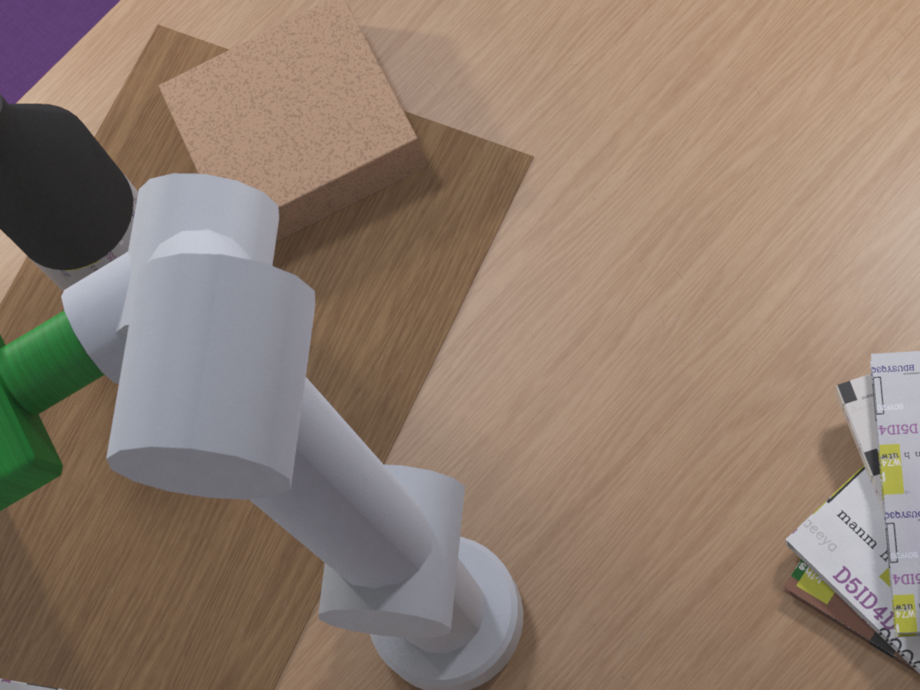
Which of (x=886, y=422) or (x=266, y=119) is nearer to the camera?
(x=886, y=422)

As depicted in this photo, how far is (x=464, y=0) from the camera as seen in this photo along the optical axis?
1.44 meters

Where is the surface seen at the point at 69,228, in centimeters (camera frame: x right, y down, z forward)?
(-25.8, -7.7, 118.1)

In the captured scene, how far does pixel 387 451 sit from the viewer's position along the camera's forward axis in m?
1.31

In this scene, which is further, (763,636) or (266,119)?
(266,119)

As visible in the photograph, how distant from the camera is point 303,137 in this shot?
1.36 metres

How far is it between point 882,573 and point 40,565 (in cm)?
60.9

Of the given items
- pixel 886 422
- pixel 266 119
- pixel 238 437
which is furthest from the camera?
pixel 266 119

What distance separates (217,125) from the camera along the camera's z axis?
4.519 feet

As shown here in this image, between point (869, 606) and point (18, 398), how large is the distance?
1.873 ft

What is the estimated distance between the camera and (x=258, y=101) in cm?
137.8

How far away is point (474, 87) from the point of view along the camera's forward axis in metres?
1.41

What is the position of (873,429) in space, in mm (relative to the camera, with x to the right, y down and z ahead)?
(281, 57, 1211)

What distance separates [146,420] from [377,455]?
1.870 ft

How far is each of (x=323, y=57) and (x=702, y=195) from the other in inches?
12.24

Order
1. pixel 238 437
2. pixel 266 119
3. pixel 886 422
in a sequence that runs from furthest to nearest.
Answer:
pixel 266 119
pixel 886 422
pixel 238 437

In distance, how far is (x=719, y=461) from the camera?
4.157ft

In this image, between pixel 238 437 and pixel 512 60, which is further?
pixel 512 60

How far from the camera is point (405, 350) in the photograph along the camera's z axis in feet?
4.38

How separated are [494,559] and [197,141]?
15.92 inches

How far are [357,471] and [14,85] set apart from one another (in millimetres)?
1451

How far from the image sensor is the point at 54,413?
4.490ft

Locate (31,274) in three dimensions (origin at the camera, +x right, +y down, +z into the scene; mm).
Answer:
(-340, -56, 1415)
